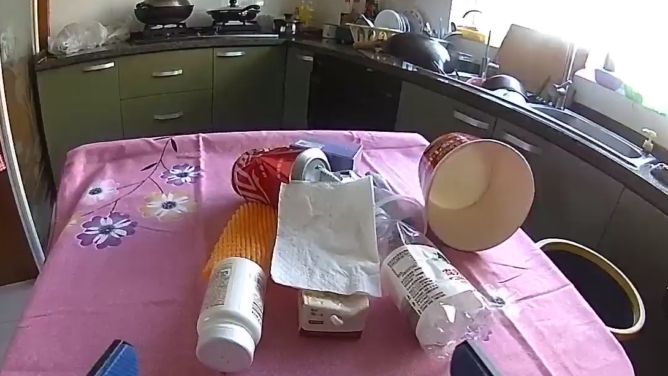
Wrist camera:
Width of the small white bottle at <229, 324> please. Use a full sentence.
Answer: The physical width of the small white bottle at <229, 324> comes out to 4.4 centimetres.
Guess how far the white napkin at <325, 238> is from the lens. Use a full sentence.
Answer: The camera sees the white napkin at <325, 238> at a depth of 33.6 centimetres.
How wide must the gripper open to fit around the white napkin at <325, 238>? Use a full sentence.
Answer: To grasp the white napkin at <325, 238>, the gripper must open about 8.9 centimetres.
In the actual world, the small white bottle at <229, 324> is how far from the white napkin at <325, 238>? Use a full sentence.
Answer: The vector from the small white bottle at <229, 324> to the white napkin at <325, 238> has a length of 12.7 centimetres.
